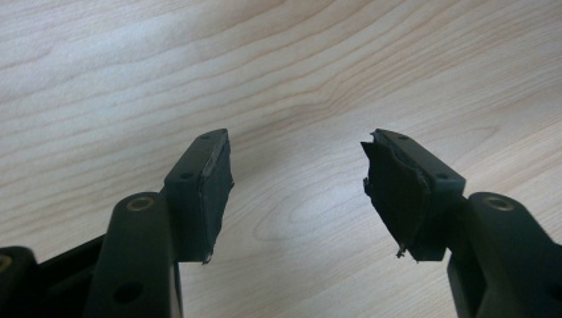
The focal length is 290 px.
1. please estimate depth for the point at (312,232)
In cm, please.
16.8 centimeters.
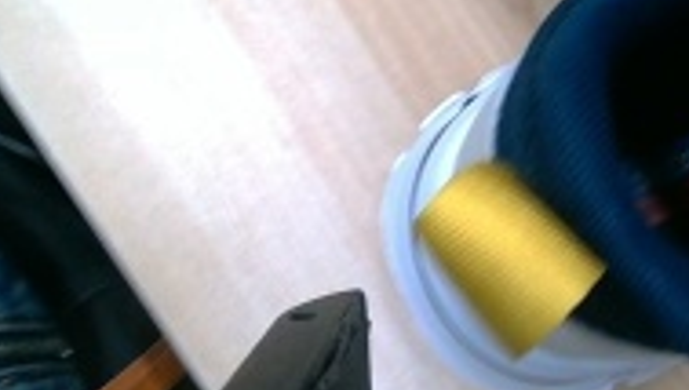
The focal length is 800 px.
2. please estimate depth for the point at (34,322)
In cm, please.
30.3 centimeters.
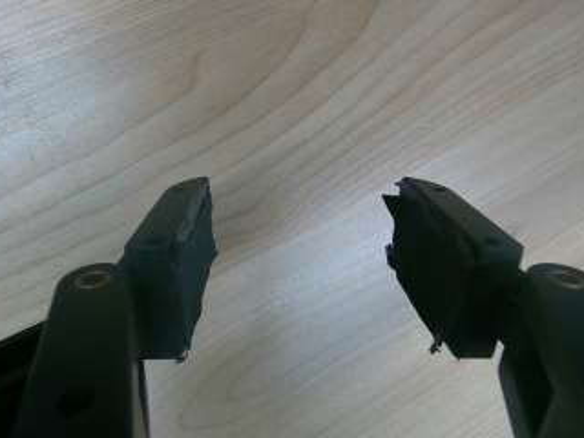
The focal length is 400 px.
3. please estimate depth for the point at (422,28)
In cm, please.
18.2 centimeters.
